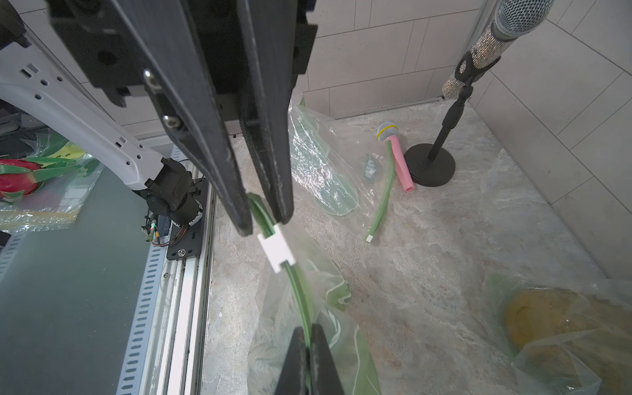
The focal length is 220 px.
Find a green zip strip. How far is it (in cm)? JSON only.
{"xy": [391, 159], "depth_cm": 51.5}
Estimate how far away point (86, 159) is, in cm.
67.2
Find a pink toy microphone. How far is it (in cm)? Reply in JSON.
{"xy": [387, 130], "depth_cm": 54.4}
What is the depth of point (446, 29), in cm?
56.6
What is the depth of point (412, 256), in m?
0.435
